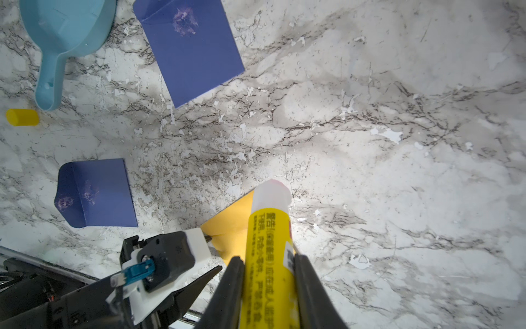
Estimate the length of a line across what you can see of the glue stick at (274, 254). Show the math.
True size ≈ 2.0 cm
Edges: (245, 254), (293, 254)
Apparent size = 293 − 245 = 48 px
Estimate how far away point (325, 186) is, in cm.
23.3
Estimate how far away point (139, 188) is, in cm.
29.3
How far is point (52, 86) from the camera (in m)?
0.255
